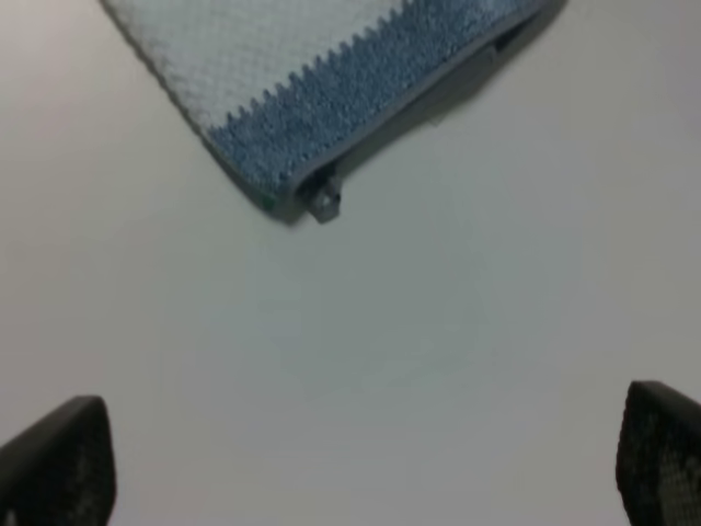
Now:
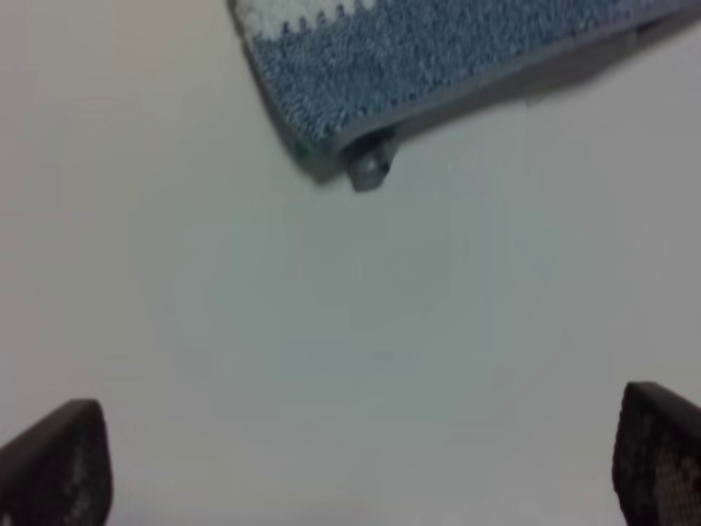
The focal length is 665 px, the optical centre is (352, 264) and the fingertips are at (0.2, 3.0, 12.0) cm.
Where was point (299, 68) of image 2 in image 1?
[248, 142]
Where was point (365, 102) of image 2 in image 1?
[304, 150]
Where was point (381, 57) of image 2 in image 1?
[307, 118]
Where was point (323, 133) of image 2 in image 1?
[279, 180]
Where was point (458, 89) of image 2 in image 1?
[373, 123]
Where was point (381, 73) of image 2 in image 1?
[311, 129]
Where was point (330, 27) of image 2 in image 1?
[262, 108]
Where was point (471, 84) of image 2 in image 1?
[382, 118]
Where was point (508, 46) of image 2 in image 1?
[400, 84]
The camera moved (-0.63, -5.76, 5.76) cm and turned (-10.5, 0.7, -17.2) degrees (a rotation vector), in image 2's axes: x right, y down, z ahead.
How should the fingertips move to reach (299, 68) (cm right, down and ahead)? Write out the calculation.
Match in image 1: (248, 142)
Lens distortion: small
With the camera's turn undone = (248, 142) rotated by (10.5, -0.7, 17.2) degrees = (296, -17)
Disparity in y = -17 - 68 = -85 px
Pixels from centre = -17 - 264 = -281 px
Depth = (focal length * move down - pixels from centre * move ahead) / disparity = (665 * (-5.76) - (-281) * 5.76) / (-85) = (-3830.4 - (-1618.56)) / (-85) = -2211.84 / (-85) = 26.0 cm
Right of the camera = (x - centre x) * depth / focal length = (299 - 352) * 26.0 / 665 = -2.1 cm
Down from the camera = (y - centre y) * depth / focal length = (68 - 264) * 26.0 / 665 = -7.7 cm
From the fingertips = (right, down, depth) - fingertips = (-2.1, -7.7, 26.0) - (0.2, 3.0, 12.0) = (-2.3, -10.7, 14.0) cm
If I closed now, would that point be between the fingertips? no
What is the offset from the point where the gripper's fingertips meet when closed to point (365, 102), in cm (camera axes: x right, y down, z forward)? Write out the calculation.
Match in image 1: (304, 150)
Lens distortion: small
With the camera's turn undone = (304, 150) rotated by (10.5, -0.7, 17.2) degrees = (350, 10)
Disparity in y = 10 - 102 = -92 px
Pixels from centre = 10 - 264 = -254 px
Depth = (focal length * move down - pixels from centre * move ahead) / disparity = (665 * (-5.76) - (-254) * 5.76) / (-92) = (-3830.4 - (-1463.04)) / (-92) = -2367.36 / (-92) = 25.7 cm
Right of the camera = (x - centre x) * depth / focal length = (365 - 352) * 25.7 / 665 = 0.5 cm
Down from the camera = (y - centre y) * depth / focal length = (102 - 264) * 25.7 / 665 = -6.3 cm
From the fingertips = (right, down, depth) - fingertips = (0.5, -6.3, 25.7) - (0.2, 3.0, 12.0) = (0.3, -9.3, 13.7) cm
If I closed now, would that point be between the fingertips? no
